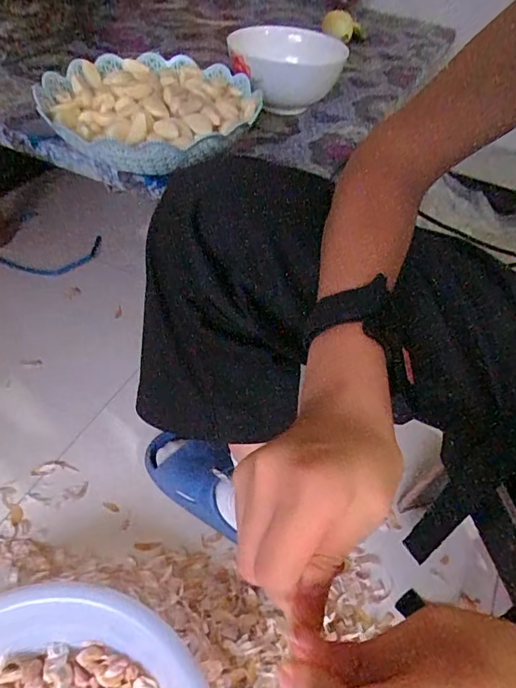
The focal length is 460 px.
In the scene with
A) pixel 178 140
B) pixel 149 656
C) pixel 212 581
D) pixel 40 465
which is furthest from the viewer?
pixel 40 465

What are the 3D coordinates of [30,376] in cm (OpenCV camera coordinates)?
(-36.8, 5.2, 73.8)

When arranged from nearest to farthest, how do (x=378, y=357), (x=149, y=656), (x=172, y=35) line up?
(x=378, y=357)
(x=149, y=656)
(x=172, y=35)

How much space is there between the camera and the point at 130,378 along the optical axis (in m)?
0.735

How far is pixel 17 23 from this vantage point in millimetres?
577

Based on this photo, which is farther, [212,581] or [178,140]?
[212,581]

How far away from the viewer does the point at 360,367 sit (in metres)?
0.242

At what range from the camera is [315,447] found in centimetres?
19.2

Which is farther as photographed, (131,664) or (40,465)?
(40,465)

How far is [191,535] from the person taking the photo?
1.942ft

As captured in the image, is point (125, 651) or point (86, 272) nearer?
point (125, 651)

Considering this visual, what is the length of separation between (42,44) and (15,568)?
2.263 ft

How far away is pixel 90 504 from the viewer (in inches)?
24.01

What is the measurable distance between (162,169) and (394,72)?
0.478 metres

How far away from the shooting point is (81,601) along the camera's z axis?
46.4cm

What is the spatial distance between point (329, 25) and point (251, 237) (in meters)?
0.526

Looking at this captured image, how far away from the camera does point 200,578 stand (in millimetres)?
557

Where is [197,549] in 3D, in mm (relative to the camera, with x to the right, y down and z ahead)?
(-77, 262, 583)

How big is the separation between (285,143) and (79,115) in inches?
8.29

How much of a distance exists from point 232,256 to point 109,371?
446mm

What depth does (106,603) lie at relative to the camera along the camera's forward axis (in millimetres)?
468

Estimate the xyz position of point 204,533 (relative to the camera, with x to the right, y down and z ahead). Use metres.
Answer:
(-0.070, 0.246, 0.593)

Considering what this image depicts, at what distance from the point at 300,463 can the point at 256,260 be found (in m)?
0.233
